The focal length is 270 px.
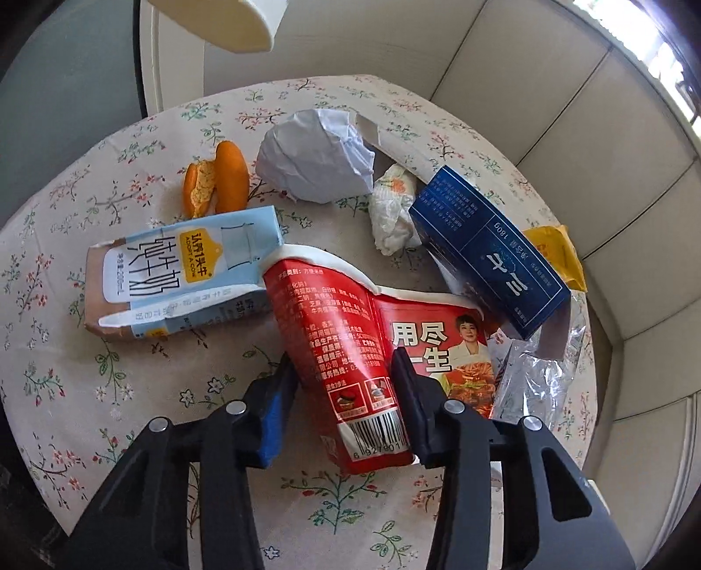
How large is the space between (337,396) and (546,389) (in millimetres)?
166

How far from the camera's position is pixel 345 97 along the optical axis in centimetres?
28.4

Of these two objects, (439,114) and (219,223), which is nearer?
(219,223)

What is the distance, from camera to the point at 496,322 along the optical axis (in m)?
0.15

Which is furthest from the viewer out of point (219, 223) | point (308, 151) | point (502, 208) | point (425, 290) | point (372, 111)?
point (372, 111)

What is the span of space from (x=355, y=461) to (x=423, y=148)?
0.29 metres

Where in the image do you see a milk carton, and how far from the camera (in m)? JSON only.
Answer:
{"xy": [184, 272], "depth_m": 0.123}

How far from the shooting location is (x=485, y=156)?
0.30m

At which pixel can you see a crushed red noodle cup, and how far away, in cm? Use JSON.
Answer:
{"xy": [364, 351], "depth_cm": 9.1}

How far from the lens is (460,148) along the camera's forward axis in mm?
281

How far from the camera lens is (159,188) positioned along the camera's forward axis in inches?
6.44

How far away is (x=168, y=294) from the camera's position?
11.8 cm

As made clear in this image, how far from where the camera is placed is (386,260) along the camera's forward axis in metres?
0.19

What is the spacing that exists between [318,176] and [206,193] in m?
0.08

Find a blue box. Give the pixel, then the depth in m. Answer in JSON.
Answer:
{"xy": [491, 250], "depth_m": 0.132}

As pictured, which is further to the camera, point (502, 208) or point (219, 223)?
point (502, 208)

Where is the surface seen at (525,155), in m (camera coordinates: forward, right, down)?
(0.664, 0.593, -0.445)

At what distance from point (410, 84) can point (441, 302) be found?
0.85m

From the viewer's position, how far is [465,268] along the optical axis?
0.14m

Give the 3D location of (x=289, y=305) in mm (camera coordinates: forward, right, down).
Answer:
(94, -19, 5)
